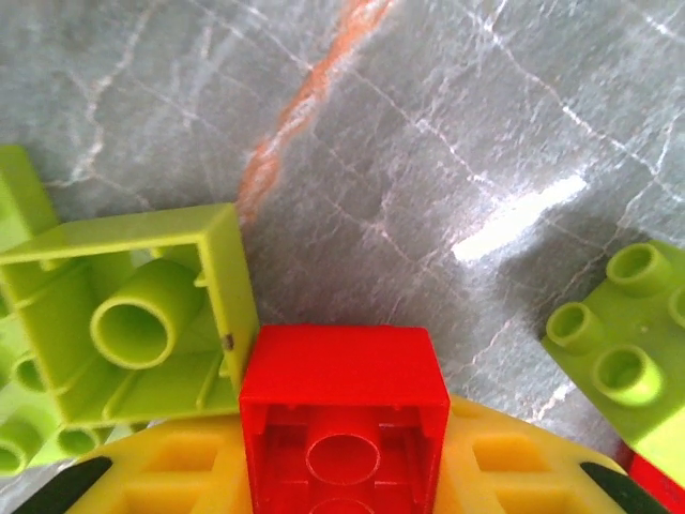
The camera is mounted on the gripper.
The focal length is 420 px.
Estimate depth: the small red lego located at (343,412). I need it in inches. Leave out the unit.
2.8
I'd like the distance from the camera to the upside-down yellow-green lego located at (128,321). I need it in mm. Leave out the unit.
73
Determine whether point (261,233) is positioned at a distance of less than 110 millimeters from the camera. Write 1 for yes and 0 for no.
1
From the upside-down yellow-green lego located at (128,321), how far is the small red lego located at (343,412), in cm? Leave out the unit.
4.0
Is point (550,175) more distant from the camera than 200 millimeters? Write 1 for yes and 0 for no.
0
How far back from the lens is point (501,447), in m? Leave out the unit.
0.069
